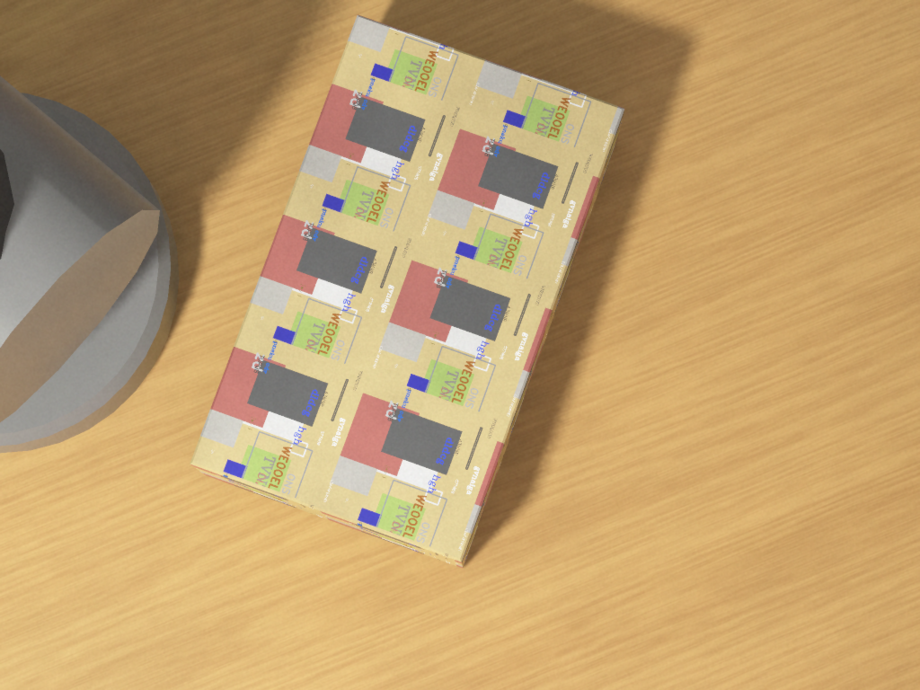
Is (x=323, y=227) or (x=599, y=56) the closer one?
(x=323, y=227)

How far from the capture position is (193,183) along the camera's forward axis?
104.4 cm

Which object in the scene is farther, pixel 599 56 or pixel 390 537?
pixel 599 56

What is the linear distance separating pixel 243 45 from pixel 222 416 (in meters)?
0.157

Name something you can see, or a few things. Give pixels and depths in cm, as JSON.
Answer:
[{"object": "box", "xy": [409, 291], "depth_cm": 98.0}]

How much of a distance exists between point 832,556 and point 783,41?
19.5cm

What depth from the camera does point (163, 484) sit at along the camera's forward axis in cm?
103.0

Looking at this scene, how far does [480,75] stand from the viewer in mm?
989

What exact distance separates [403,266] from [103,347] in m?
0.114

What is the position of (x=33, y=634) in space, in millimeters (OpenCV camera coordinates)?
(-158, 107, 1024)

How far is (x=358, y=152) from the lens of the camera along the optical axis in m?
0.987

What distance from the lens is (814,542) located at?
1.025 meters

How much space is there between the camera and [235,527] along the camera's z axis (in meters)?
1.028

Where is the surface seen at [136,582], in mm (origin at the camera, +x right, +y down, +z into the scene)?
(-120, 88, 1026)

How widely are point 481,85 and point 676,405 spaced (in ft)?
0.469

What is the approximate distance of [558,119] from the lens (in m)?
0.987

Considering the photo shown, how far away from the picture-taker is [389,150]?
0.987 meters
